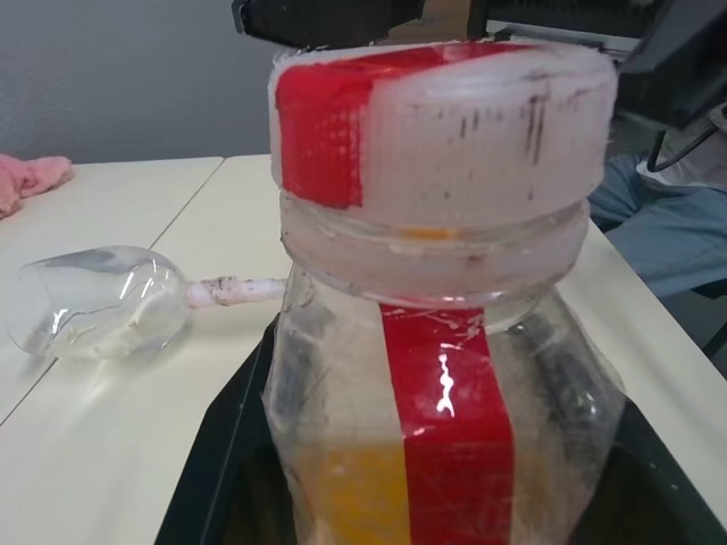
Q: Which is closer to where the photo was taken from, the surface at (662, 330) or the surface at (691, 487)?
A: the surface at (691, 487)
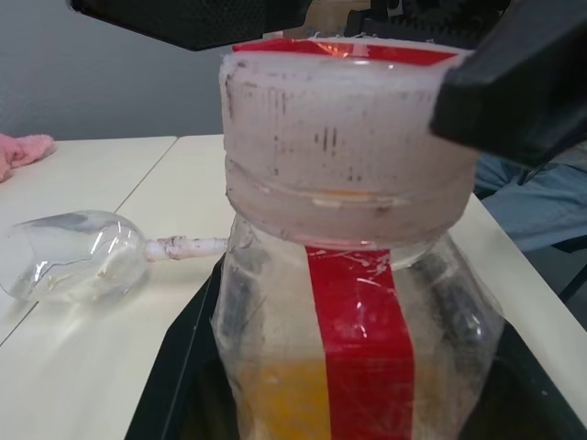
Q: Which is closer to where the photo was taken from, the surface at (86, 218) or the surface at (526, 330)?
A: the surface at (526, 330)
